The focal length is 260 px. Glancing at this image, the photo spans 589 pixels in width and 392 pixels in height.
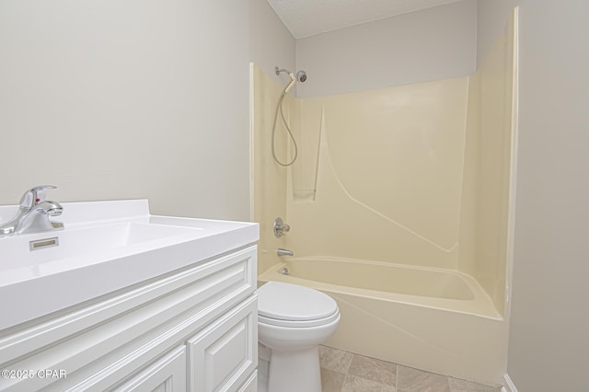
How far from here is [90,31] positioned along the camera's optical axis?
0.84 meters

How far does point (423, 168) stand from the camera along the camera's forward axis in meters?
2.04

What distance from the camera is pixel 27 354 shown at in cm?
34

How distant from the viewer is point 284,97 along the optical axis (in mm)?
2205

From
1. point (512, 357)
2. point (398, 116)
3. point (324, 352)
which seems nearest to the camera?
point (512, 357)

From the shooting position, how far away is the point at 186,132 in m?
1.21

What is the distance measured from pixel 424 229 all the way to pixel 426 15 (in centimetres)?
167

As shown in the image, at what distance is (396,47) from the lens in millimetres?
2107

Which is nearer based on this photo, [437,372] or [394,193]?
[437,372]

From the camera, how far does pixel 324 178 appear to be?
7.66 ft

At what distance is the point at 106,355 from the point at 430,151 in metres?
2.19

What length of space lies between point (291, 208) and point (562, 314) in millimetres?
1799

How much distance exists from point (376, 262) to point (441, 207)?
66 cm

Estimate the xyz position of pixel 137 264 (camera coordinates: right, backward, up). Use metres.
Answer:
(-0.28, -0.47, -0.12)

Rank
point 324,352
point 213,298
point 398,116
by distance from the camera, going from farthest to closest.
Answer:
point 398,116 > point 324,352 > point 213,298

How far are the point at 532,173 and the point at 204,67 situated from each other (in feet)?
5.17

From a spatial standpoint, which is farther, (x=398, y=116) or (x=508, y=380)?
(x=398, y=116)

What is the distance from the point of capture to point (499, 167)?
1411 millimetres

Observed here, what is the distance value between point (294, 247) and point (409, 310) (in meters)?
1.14

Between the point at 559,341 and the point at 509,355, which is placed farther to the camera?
the point at 509,355

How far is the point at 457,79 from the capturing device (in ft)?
6.35

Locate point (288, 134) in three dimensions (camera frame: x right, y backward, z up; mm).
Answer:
(-53, -2305, 546)

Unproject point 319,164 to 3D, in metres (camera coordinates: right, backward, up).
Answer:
(0.23, -2.35, 0.29)
